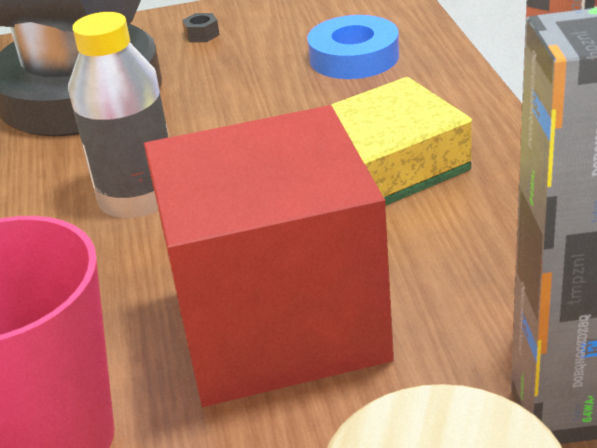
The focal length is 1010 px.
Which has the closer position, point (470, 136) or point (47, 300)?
point (47, 300)

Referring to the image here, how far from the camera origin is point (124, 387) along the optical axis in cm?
50.1

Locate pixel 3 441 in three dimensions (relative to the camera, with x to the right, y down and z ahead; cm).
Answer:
(-12.5, 9.2, 42.9)

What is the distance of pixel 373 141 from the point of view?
1.947 feet

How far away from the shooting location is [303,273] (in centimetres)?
45.3

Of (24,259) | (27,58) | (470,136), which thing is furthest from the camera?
(27,58)

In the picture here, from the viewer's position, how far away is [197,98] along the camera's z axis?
0.735 metres

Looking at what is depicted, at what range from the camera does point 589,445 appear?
44.4cm

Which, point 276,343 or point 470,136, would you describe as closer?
point 276,343

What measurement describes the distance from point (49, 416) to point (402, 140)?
0.269 m

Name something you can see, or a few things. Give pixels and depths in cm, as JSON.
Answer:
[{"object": "cup", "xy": [29, 364], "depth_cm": 40.0}, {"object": "box", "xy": [274, 252], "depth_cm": 44.2}, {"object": "bottle", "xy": [116, 114], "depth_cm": 57.8}, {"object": "nut", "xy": [201, 27], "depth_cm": 80.2}]

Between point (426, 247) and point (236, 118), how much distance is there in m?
0.200

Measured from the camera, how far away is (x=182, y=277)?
438mm

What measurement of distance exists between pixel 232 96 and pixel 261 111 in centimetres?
3.3

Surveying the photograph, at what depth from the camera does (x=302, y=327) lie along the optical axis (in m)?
0.471

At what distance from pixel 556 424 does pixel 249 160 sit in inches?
7.19

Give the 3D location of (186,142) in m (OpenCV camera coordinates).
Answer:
(-0.055, -0.040, 0.495)

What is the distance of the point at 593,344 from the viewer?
0.411 m
